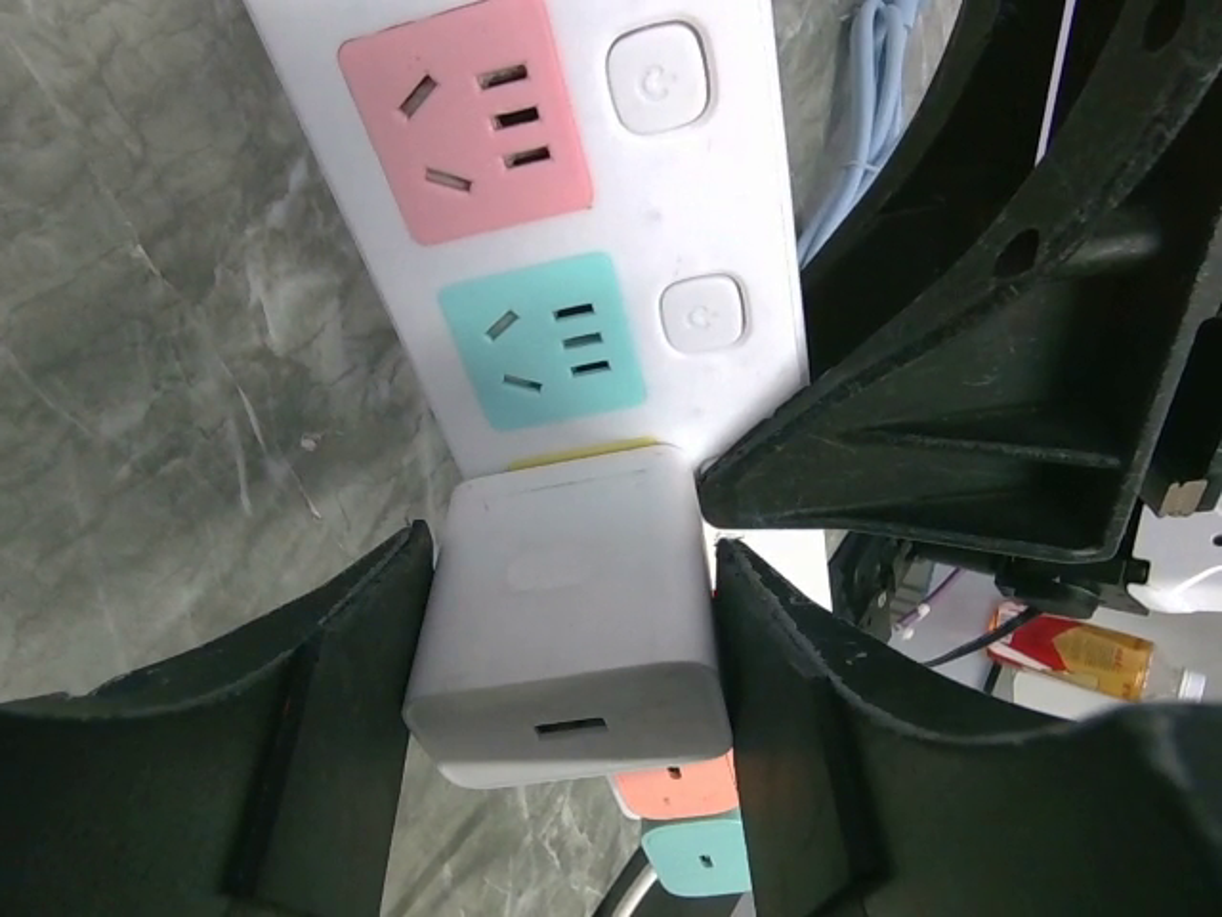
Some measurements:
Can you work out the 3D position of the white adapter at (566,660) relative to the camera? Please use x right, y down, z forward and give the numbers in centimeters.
(-0.7, 3.1, 11.7)
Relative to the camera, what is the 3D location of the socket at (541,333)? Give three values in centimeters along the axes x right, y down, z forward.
(-1.2, -2.4, 13.8)
